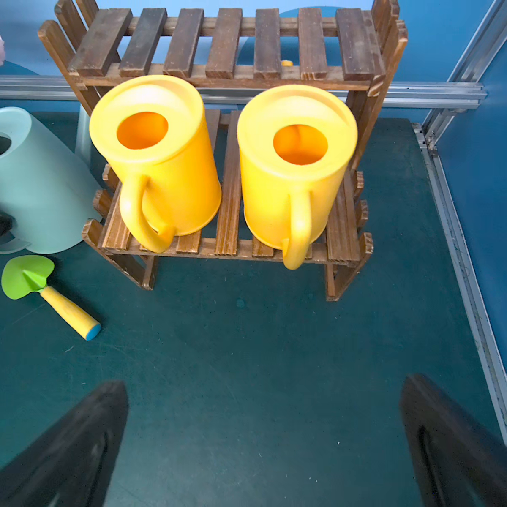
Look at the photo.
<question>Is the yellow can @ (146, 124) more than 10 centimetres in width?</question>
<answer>no</answer>
